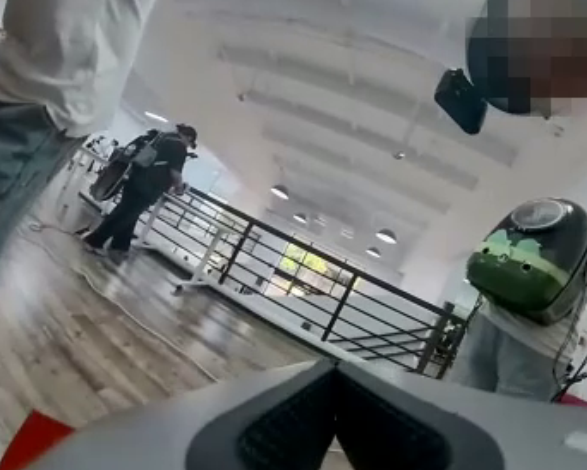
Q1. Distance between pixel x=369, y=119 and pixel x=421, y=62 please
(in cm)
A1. 124.5 cm

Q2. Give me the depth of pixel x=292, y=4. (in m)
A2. It's roughly 2.568 m from the lens.

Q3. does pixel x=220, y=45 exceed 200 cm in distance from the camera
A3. Yes.

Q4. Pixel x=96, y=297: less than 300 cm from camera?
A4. Yes.

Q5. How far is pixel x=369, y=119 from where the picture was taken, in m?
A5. Maybe 3.666 m.

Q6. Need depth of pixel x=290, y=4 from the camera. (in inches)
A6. Somewhere near 101.5 in.

